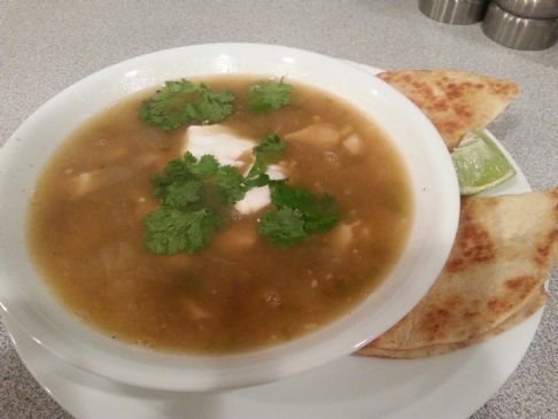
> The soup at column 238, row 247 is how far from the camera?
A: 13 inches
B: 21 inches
A
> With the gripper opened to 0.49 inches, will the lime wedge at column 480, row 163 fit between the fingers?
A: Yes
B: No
B
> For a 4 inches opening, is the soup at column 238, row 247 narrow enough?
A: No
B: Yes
A
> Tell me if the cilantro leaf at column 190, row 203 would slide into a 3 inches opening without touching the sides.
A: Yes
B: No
A
